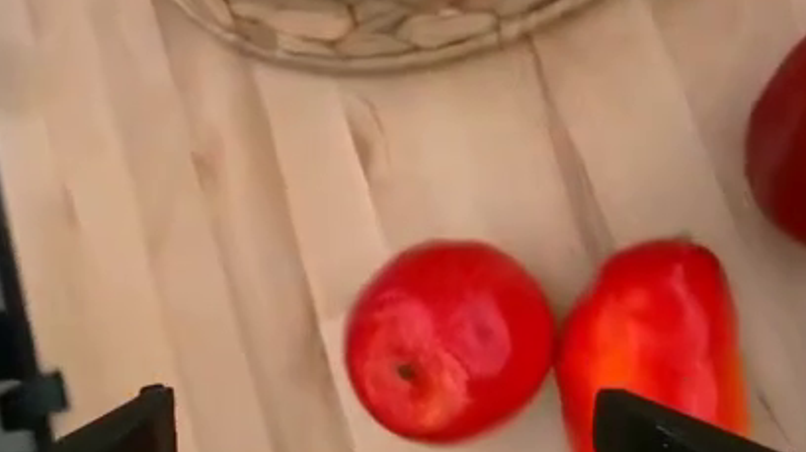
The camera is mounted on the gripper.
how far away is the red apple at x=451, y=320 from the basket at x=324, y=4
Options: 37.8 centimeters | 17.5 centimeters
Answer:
17.5 centimeters
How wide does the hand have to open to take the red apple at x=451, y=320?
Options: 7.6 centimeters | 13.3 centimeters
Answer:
7.6 centimeters
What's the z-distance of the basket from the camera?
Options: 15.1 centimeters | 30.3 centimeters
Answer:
30.3 centimeters
